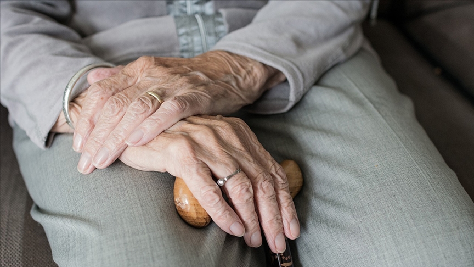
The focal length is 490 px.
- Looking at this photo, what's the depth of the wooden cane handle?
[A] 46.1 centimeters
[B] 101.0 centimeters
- [A] 46.1 centimeters
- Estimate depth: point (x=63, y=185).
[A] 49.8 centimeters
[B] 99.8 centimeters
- [A] 49.8 centimeters
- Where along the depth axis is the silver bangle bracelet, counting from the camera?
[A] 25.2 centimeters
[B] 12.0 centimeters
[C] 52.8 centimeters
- [C] 52.8 centimeters
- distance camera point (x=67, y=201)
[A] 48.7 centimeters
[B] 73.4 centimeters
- [A] 48.7 centimeters
